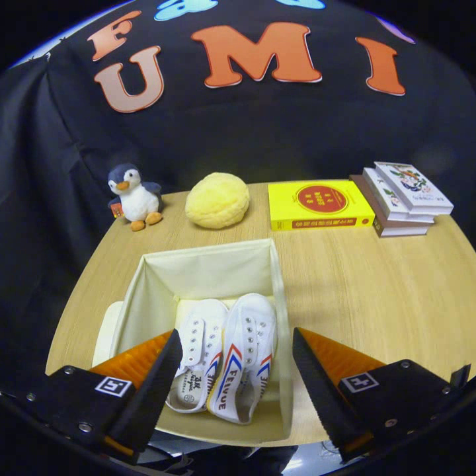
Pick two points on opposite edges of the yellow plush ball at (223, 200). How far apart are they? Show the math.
True size ≈ 15.6 cm
Endpoints: (186, 200), (249, 200)
Size in the image = 249 − 186 = 63 px
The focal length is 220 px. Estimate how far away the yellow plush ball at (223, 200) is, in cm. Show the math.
Depth = focal length × true size / size in the image = 220 × 15.6 / 63 = 54.5 cm
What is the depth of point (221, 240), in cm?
54.1
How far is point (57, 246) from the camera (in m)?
0.82
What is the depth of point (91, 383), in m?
0.06
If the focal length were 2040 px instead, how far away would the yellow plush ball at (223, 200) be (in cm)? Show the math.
Depth = focal length × true size / size in the image = 2040 × 15.6 / 63 = 505.1 cm
